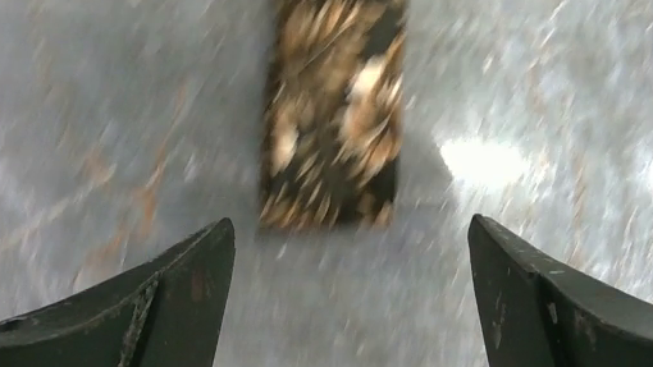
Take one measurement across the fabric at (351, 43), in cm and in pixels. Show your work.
Physical size ~ 3.5 cm
Edge pixels: (275, 41), (403, 45)
Apparent size = sqrt((403 - 275)**2 + (45 - 41)**2) = 128 px
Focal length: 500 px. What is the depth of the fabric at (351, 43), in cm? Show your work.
Distance = focal length * physical size / apparent size = 500 * 3.5 / 128 = 13.7 cm
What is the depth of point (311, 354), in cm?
17.8
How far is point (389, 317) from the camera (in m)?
0.176
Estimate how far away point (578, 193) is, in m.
0.169
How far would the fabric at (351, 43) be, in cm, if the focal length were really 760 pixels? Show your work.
Distance = focal length * physical size / apparent size = 760 * 3.5 / 128 = 20.8 cm
